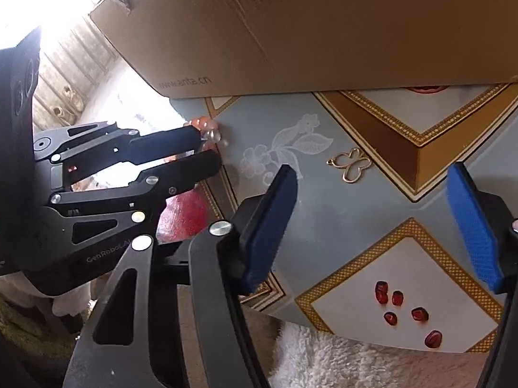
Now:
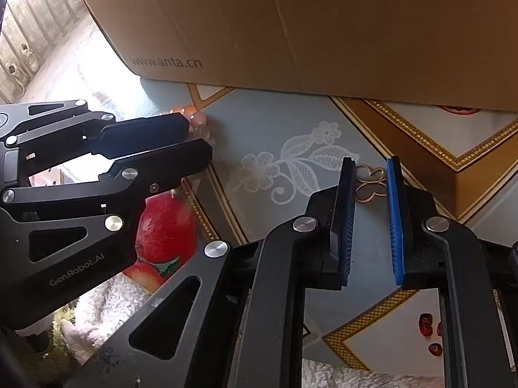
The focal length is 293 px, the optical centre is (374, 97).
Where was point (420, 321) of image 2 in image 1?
[376, 288]
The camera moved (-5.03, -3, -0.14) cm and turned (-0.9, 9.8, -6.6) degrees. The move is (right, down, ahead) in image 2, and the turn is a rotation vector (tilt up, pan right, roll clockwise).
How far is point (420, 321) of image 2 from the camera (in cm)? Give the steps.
Match in image 1: (376, 288)
Lens distortion: too large to triangulate
Estimated depth ≈ 11.4 cm
